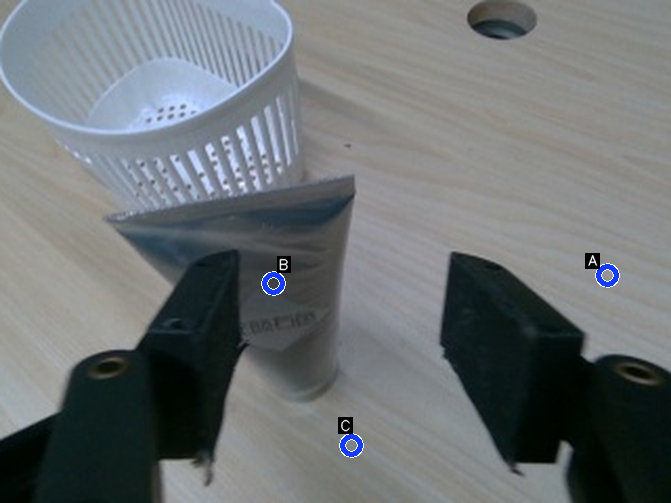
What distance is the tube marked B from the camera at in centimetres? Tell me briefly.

12cm.

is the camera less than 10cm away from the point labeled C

no

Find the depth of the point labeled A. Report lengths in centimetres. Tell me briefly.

Estimated at 25cm.

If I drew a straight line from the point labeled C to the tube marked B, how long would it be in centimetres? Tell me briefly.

I'd say 12cm.

